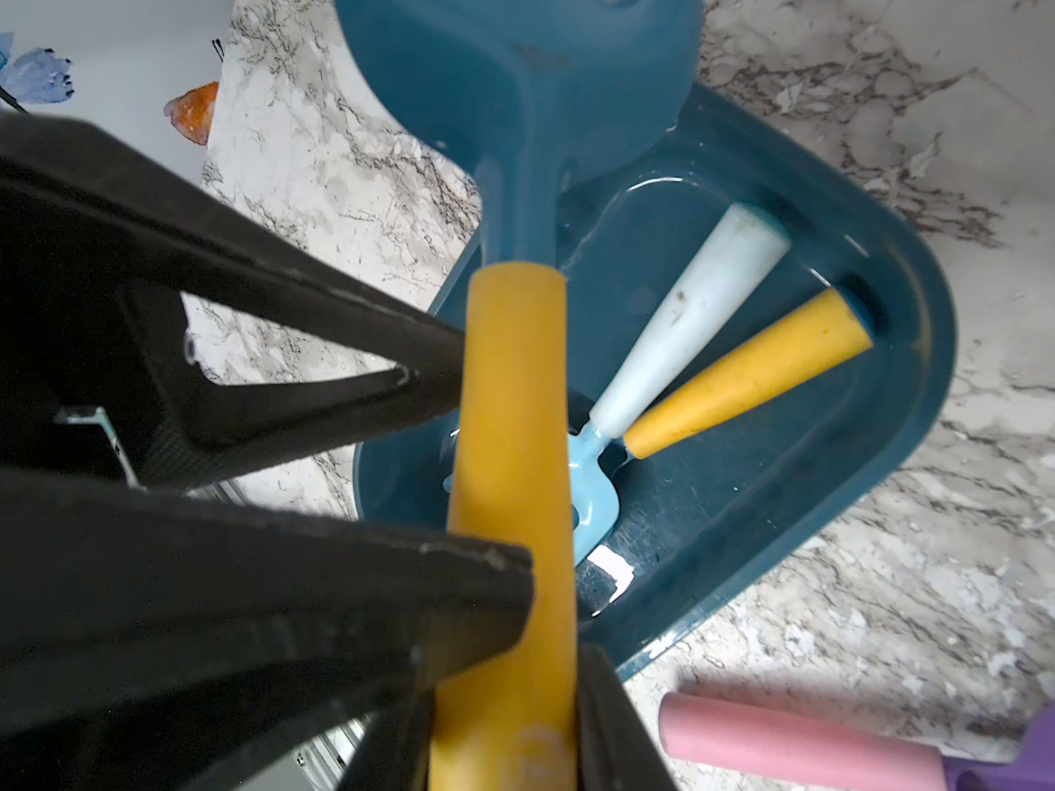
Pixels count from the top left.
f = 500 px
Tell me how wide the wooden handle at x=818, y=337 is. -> 2.2 centimeters
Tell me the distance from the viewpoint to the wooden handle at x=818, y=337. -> 18.1 centimeters
